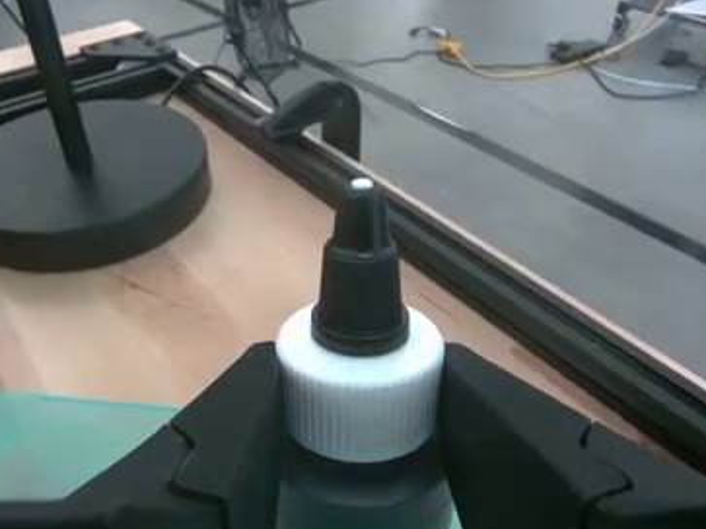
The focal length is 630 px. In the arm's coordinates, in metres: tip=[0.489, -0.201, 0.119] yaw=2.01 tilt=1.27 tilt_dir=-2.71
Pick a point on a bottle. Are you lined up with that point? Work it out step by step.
Bottle: pixel (362, 526)
Spot straight below the gripper: (358, 366)
Gap right in the picture ~ 0.000 m
Gap up in the picture ~ -0.024 m
Picture right, in the arm's axes = (cos(yaw), sin(yaw)) = (cos(2.01), sin(2.01)) = (-0.425, 0.905)
Picture up, in the arm's axes = (-sin(yaw), cos(yaw)) = (-0.905, -0.425)
Move = gap right * picture right + gap up * picture up = 0.000 * (-0.425, 0.905) + (-0.024) * (-0.905, -0.425) = (0.022, 0.010) m
Target = tip + move = (0.489, -0.201) + (0.022, 0.010) = (0.511, -0.191) m
Distance to move = sqrt(0.022**2 + 0.010**2) = 0.024 m
Lined up (within 0.02 m)? 0.024 >= 0.02, so no
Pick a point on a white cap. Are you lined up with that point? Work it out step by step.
White cap: pixel (362, 399)
Spot straight below the gripper: (358, 366)
Gap right in the picture ~ -0.001 m
Gap up in the picture ~ -0.015 m
Picture right, in the arm's axes = (cos(yaw), sin(yaw)) = (cos(2.01), sin(2.01)) = (-0.425, 0.905)
Picture up, in the arm's axes = (-sin(yaw), cos(yaw)) = (-0.905, -0.425)
Move = gap right * picture right + gap up * picture up = -0.001 * (-0.425, 0.905) + (-0.015) * (-0.905, -0.425) = (0.014, 0.005) m
Target = tip + move = (0.489, -0.201) + (0.014, 0.005) = (0.503, -0.196) m
Distance to move = sqrt(0.014**2 + 0.005**2) = 0.015 m
Lined up (within 0.02 m)? 0.015 < 0.02, so yes
